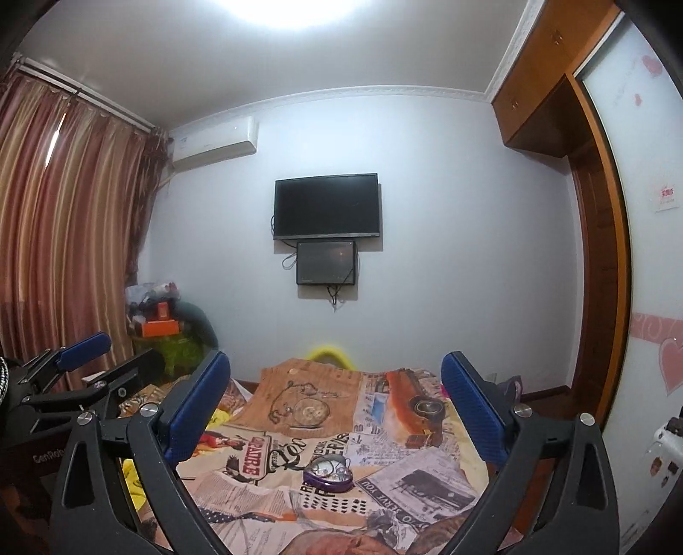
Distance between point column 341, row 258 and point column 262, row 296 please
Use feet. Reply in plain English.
Somewhere around 2.1 feet.
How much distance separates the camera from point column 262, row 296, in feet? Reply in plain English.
About 6.2 feet from the camera.
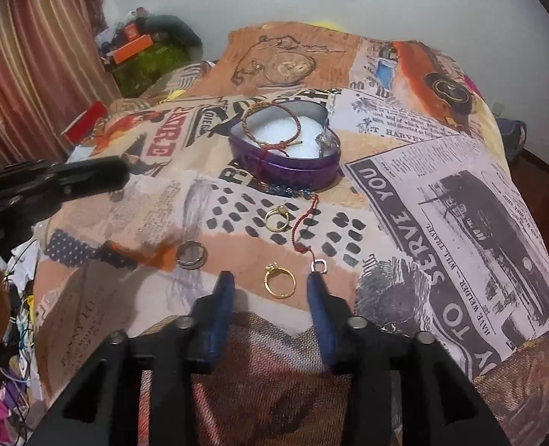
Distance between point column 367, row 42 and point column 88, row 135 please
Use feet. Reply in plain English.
Somewhere around 3.9 feet.
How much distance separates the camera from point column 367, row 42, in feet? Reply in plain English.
About 1.8 feet from the camera.
